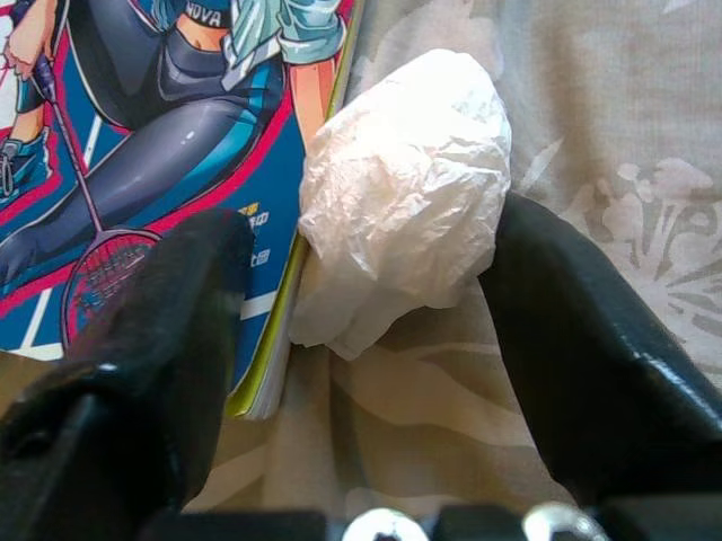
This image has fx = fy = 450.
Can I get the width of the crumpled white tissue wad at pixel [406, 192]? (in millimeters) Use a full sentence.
The breadth of the crumpled white tissue wad at pixel [406, 192] is about 40 millimeters.

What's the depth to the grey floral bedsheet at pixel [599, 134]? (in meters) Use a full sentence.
The grey floral bedsheet at pixel [599, 134] is at a depth of 0.113 meters.

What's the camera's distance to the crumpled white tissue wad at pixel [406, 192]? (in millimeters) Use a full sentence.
The crumpled white tissue wad at pixel [406, 192] has a depth from the camera of 77 millimeters.

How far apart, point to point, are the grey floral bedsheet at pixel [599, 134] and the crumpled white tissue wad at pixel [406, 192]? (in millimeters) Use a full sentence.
As the crow flies, the grey floral bedsheet at pixel [599, 134] to the crumpled white tissue wad at pixel [406, 192] is 68 millimeters.

